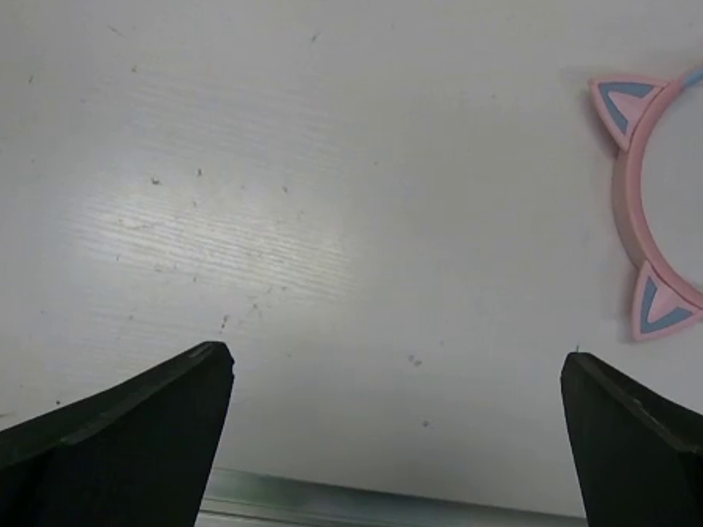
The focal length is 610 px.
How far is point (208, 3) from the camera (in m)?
0.37
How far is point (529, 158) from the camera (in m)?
0.40
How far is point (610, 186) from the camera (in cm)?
41.4
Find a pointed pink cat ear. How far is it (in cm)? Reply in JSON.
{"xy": [621, 97], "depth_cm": 39.7}
